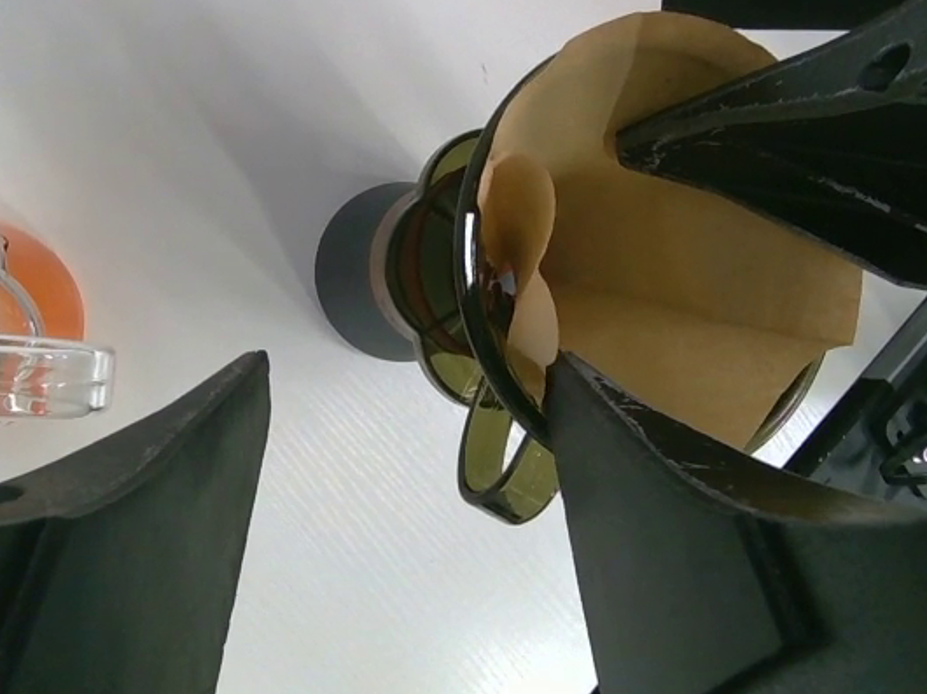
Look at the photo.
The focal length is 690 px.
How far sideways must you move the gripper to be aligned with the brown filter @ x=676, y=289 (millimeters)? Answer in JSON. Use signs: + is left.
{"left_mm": -75}
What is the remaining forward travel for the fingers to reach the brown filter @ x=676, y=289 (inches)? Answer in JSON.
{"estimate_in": 1.5}
